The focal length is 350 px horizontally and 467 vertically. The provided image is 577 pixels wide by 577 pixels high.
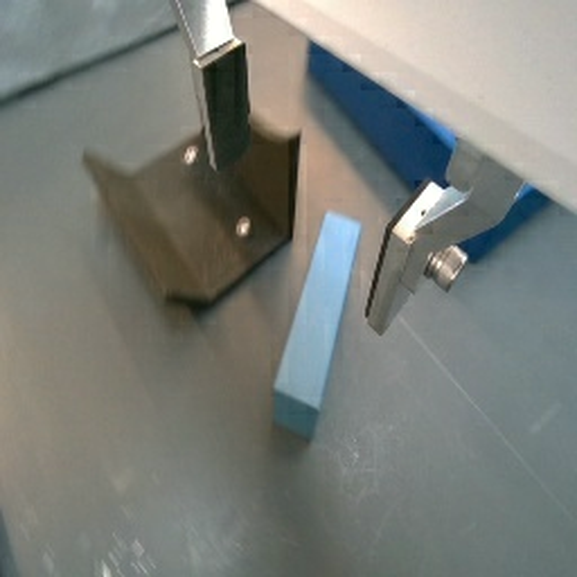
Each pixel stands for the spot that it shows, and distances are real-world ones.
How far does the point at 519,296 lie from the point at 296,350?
0.184 meters

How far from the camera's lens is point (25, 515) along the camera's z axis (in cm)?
18.6

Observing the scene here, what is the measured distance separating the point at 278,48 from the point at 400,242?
0.344m

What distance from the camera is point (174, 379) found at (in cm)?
22.2

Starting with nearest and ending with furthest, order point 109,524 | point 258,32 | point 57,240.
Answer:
1. point 109,524
2. point 57,240
3. point 258,32

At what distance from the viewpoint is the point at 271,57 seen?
0.382 metres

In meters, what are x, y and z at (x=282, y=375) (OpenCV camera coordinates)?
(0.000, 0.034, 0.183)

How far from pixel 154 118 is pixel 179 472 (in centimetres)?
24.7

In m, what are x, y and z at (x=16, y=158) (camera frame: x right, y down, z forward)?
(-0.229, -0.084, 0.301)

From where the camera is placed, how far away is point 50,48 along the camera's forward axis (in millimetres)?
342

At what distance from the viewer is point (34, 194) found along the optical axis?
28.4 centimetres

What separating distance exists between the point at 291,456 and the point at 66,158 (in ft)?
0.881

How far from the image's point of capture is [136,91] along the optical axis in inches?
13.68

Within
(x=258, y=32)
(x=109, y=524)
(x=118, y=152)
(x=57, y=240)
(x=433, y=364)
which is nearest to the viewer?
(x=109, y=524)

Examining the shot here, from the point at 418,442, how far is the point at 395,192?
0.522 ft

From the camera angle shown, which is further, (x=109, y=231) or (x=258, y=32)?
(x=258, y=32)

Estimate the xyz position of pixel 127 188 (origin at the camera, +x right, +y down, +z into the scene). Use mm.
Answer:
(-117, -57, 265)

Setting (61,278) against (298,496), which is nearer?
(298,496)

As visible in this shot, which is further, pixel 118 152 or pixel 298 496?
pixel 118 152

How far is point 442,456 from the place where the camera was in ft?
0.681

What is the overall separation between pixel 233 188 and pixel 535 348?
0.780 feet

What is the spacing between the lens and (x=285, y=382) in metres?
0.182

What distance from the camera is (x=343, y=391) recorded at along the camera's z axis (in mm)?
223
